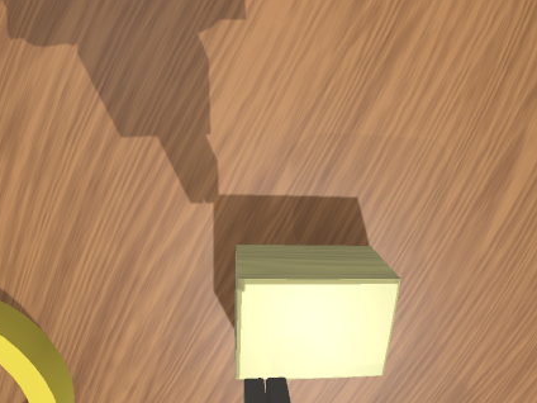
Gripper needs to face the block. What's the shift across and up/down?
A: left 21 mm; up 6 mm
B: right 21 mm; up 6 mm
B
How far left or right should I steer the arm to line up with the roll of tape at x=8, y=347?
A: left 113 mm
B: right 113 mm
A
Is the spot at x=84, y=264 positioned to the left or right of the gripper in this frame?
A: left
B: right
A
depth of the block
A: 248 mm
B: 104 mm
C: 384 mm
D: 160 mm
D
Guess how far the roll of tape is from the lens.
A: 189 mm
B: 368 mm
A
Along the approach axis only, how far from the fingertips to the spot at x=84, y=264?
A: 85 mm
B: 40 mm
A
